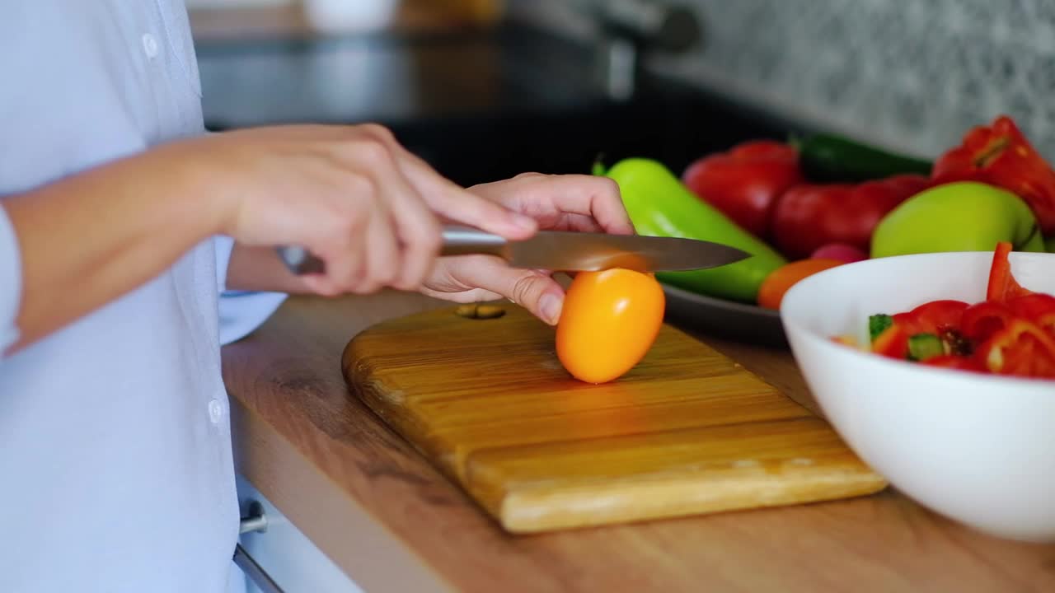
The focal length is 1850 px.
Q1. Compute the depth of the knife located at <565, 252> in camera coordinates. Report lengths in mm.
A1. Approximately 850mm.

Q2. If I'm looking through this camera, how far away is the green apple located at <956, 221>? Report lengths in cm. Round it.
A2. The camera is 97cm from the green apple located at <956, 221>.

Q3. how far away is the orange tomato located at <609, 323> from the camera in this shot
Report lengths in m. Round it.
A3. Depth: 0.87m.

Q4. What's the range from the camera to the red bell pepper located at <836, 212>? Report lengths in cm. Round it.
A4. It's about 106cm away.

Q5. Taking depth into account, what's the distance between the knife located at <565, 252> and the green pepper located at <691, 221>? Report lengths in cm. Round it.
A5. Straight line: 23cm.

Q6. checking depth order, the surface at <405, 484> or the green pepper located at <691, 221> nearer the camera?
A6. That would be the surface at <405, 484>.

